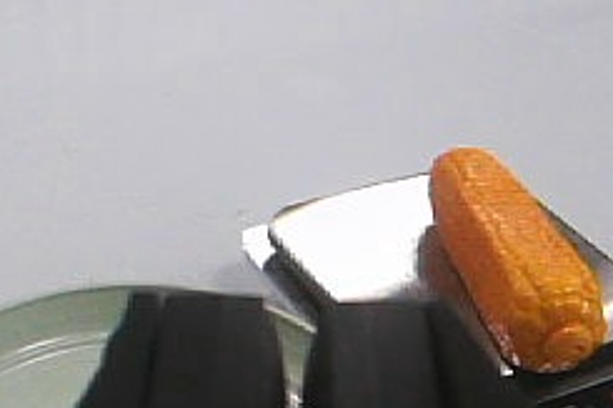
Depth estimate for the corn near (529, 279), please. Report lengths in inches. A rough figure will do. 19 inches
Across, is the corn near (529, 279) bigger than 2.4 inches? Write 1 for yes and 0 for no. 0
